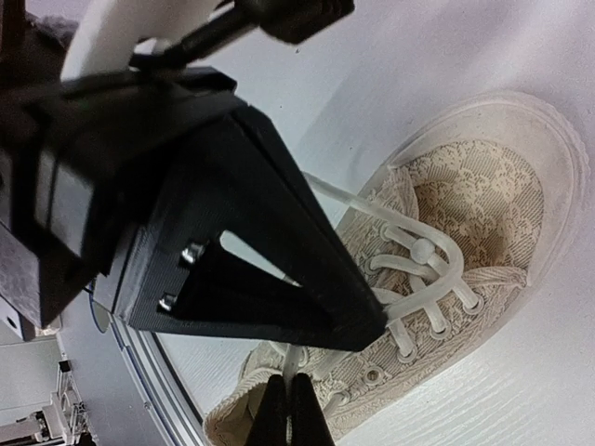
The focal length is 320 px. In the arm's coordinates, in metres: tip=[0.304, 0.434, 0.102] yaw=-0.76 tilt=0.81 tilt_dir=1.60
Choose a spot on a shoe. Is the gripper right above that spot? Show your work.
Shoe: at (495, 174)
Spot straight below the gripper: (340, 358)
Gap right in the picture ≈ 0.058 m
Gap up in the picture ≈ 0.071 m
Picture right, in the arm's axes = (cos(yaw), sin(yaw)) = (cos(-0.76), sin(-0.76)) = (0.725, -0.689)
Picture up, in the arm's axes = (-sin(yaw), cos(yaw)) = (0.689, 0.725)
Move = gap right × picture right + gap up × picture up = 0.058 × (0.725, -0.689) + 0.071 × (0.689, 0.725) = (0.091, 0.012) m
Goal = tip + move = (0.304, 0.434) + (0.091, 0.012) = (0.395, 0.446) m
Distance to move = √(0.091² + 0.012²) = 0.092 m
Lined up (within 0.02 m)? 0.092 ≥ 0.02, so no
